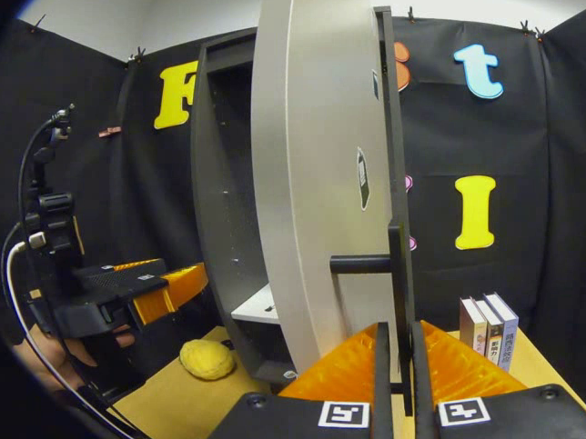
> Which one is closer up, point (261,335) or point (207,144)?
Point (207,144).
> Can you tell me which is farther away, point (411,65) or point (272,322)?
Point (411,65).
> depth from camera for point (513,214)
About 0.790 meters.
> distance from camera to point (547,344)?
About 0.696 meters.
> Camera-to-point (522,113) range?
About 0.707 meters.
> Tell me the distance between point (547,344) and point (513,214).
About 0.629 meters.
